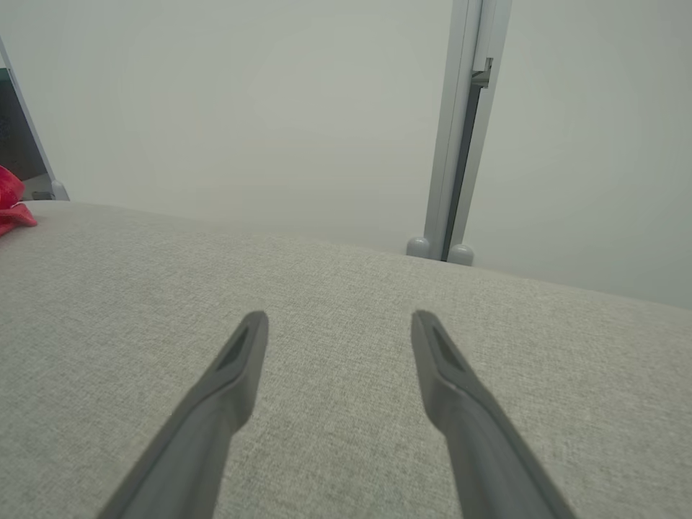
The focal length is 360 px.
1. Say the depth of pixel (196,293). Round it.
Estimated at 23 cm.
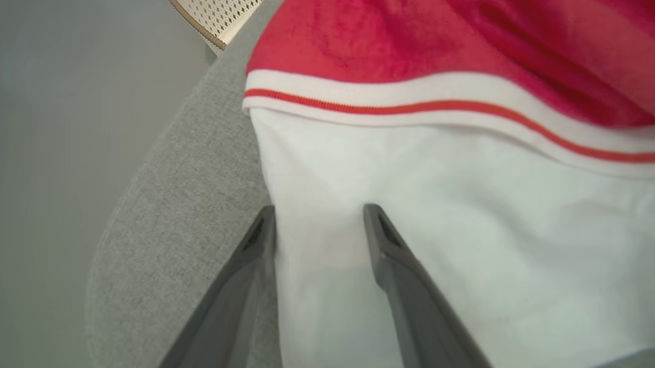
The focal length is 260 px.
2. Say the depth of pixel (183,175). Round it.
Estimated at 11 cm.
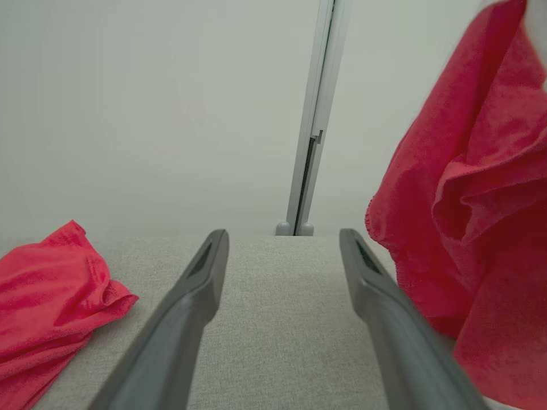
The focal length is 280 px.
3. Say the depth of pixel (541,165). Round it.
Estimated at 12 cm.
